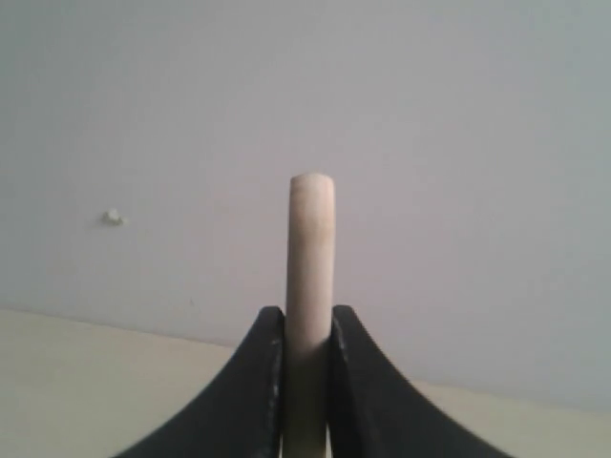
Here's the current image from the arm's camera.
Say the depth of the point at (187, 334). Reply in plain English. The photo places the point at (187, 334) at a depth of 511 mm.
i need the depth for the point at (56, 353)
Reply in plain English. From where the picture was taken, the point at (56, 353) is about 470 mm away.
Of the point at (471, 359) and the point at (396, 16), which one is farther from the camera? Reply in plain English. Depth comparison of the point at (396, 16) and the point at (471, 359): the farther is the point at (471, 359).
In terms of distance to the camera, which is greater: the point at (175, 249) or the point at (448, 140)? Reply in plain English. Seen from the camera, of the point at (175, 249) and the point at (448, 140) the further one is the point at (175, 249).
